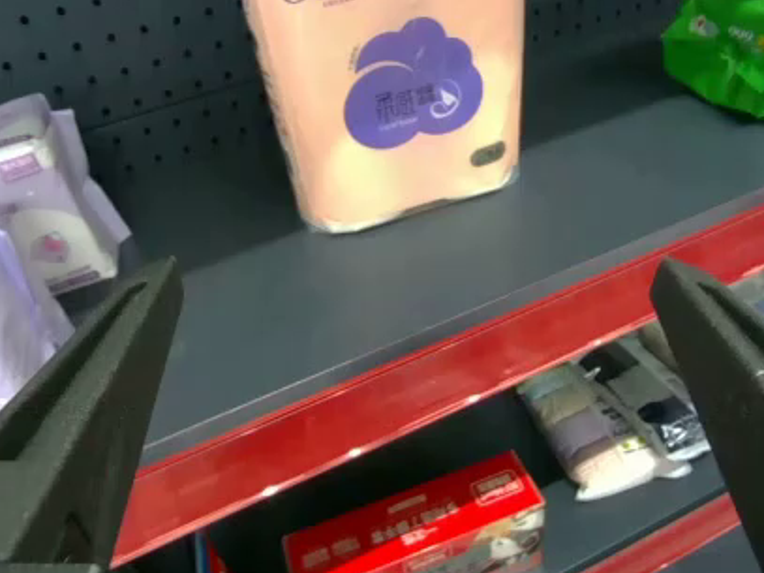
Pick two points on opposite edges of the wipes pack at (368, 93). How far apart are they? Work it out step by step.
Physical size: about 15.7 cm
Edges: (269, 93), (519, 93)
Size in the image = 519 - 269 = 250 px
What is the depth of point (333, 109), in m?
0.357
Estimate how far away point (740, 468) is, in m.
0.098
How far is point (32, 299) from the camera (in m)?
0.311
